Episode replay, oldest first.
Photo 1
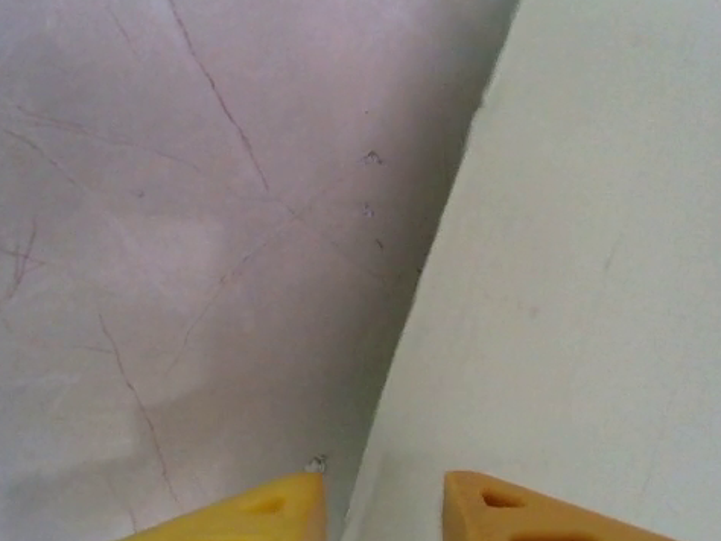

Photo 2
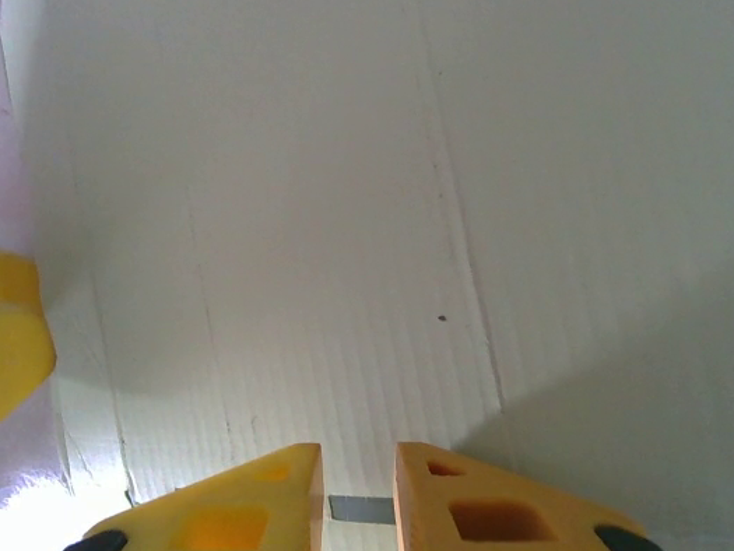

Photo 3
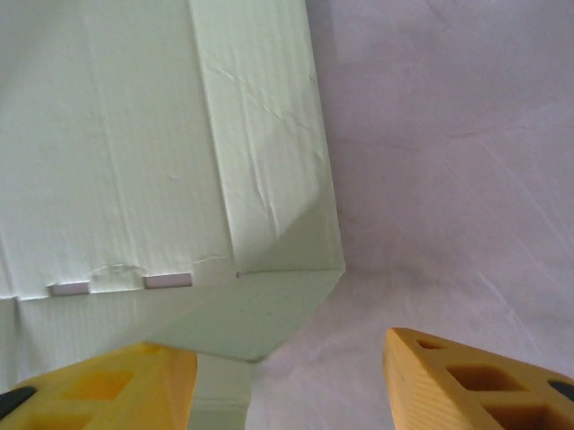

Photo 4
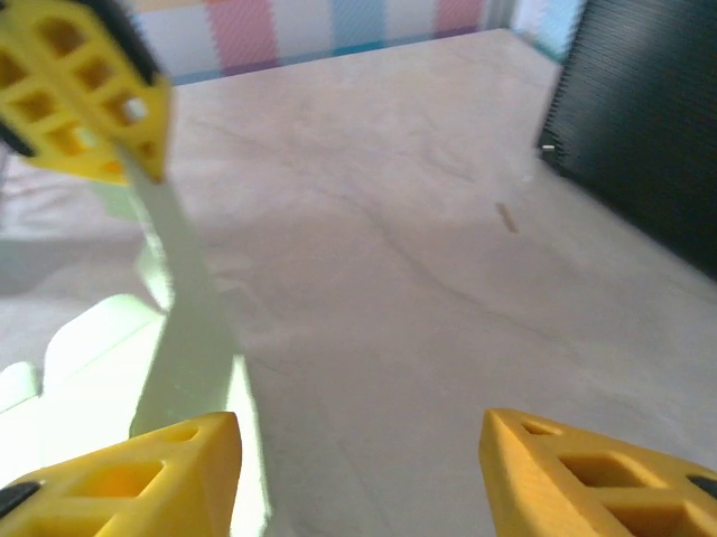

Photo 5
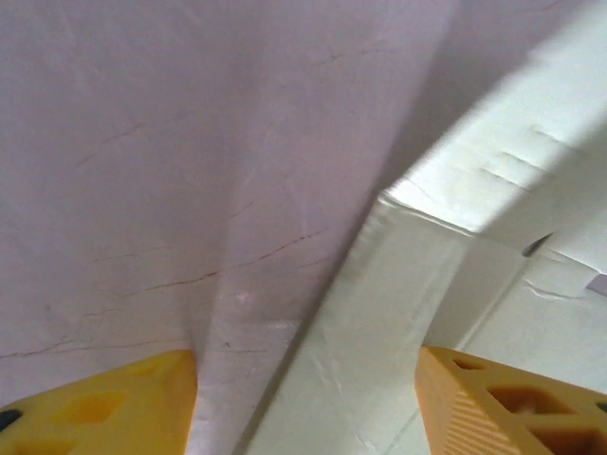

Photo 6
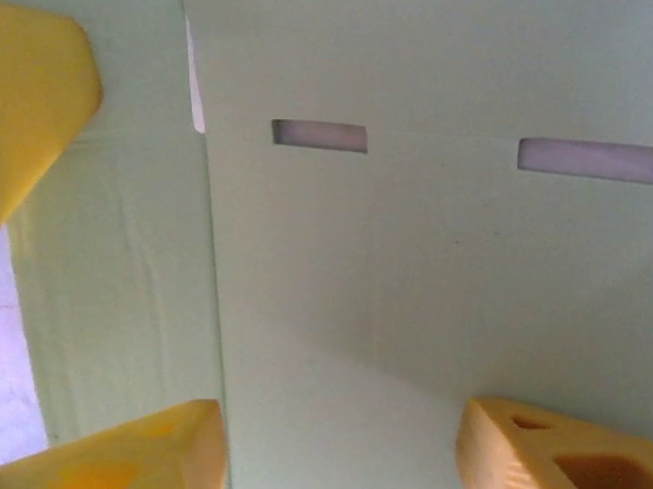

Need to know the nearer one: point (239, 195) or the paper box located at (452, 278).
paper box located at (452, 278)

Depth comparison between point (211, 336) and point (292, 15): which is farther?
point (211, 336)

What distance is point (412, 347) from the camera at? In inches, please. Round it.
4

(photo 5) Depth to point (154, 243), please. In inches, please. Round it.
3

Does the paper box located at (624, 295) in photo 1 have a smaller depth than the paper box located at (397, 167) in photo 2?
no

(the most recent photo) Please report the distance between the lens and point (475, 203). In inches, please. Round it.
3

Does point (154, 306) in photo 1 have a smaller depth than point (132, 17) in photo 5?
no

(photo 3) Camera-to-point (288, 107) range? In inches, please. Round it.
4

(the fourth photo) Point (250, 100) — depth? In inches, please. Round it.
22

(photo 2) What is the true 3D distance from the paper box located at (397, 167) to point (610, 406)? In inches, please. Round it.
2

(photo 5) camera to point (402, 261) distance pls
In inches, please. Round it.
3

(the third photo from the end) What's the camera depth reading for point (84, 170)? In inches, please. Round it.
6

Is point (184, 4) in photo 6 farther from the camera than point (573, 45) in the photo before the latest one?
yes

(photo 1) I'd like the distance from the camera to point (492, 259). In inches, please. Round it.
5

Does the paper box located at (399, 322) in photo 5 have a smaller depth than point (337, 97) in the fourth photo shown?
yes

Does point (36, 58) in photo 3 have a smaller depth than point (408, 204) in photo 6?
no

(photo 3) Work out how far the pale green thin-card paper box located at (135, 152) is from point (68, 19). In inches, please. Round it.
2

